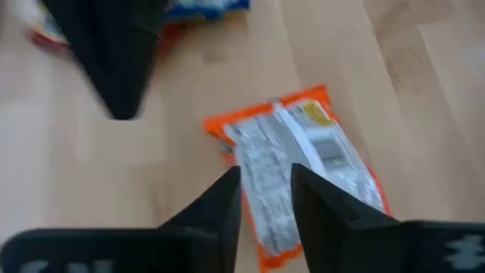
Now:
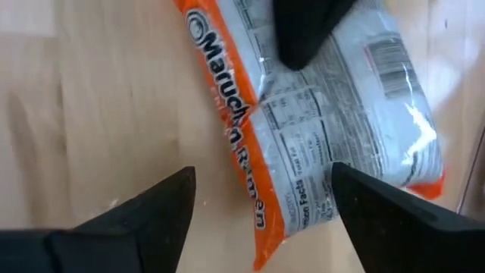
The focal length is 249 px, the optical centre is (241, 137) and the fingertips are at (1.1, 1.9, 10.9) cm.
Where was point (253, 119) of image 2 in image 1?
[246, 190]
